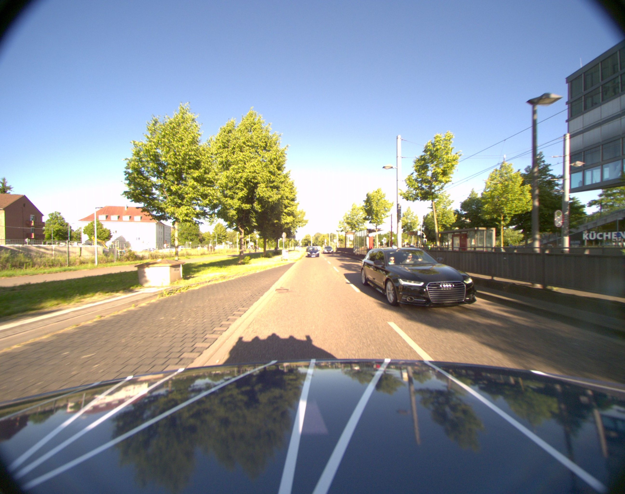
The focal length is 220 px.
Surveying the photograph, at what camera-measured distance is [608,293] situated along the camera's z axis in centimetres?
387

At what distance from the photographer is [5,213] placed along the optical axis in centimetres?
4388

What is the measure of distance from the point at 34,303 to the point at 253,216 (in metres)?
15.4

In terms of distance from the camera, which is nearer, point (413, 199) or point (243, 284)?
point (243, 284)

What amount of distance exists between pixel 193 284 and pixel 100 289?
3081 mm

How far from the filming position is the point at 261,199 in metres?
17.4

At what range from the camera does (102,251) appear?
19.3 metres

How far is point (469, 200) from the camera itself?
41.0 meters

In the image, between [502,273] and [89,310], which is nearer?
[89,310]

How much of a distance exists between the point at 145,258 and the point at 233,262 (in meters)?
8.53

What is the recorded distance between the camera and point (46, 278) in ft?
38.8

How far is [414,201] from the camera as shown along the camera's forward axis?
1077 centimetres

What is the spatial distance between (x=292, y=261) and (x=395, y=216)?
10898 mm

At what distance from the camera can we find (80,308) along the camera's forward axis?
556cm

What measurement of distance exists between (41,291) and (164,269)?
15.5 ft

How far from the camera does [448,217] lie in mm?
29761

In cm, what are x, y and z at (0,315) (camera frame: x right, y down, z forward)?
(-695, 146, 487)

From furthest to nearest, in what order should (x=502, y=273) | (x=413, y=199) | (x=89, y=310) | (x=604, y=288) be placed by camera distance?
(x=413, y=199) → (x=502, y=273) → (x=89, y=310) → (x=604, y=288)

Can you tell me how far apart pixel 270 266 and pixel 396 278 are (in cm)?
1199

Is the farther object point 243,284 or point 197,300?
point 243,284

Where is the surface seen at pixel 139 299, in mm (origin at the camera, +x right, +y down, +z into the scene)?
(-5027, 1448, 6327)

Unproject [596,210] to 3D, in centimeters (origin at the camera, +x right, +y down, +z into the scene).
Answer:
(7165, -993, 5559)

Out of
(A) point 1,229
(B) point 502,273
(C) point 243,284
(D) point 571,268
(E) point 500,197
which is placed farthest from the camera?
(A) point 1,229
